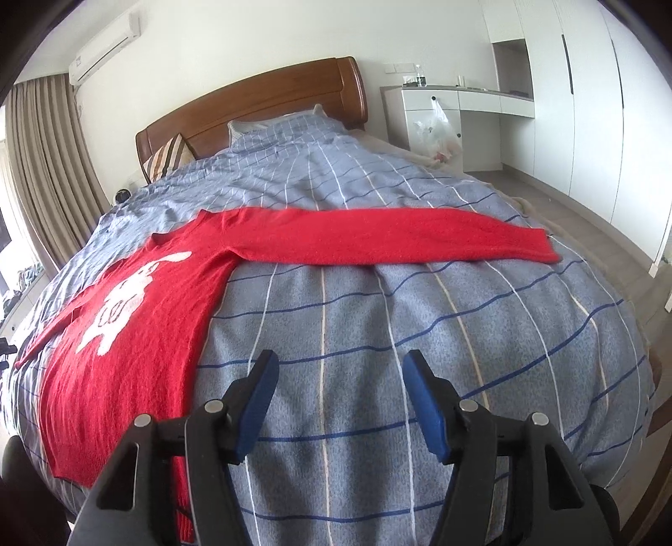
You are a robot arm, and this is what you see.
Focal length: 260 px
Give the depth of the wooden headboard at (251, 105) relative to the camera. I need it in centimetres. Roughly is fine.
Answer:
138
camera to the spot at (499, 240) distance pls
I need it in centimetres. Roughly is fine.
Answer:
20
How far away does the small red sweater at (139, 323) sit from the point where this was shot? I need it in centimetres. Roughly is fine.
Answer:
21
